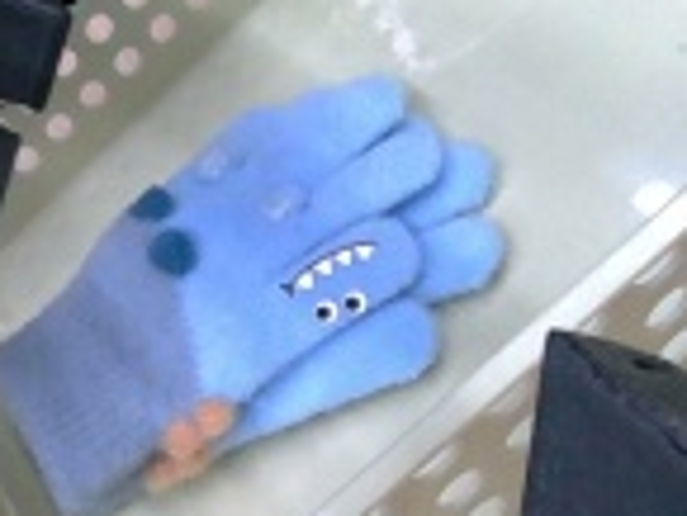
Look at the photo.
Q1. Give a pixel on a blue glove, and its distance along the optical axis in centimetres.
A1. (253, 295), 25.2 centimeters

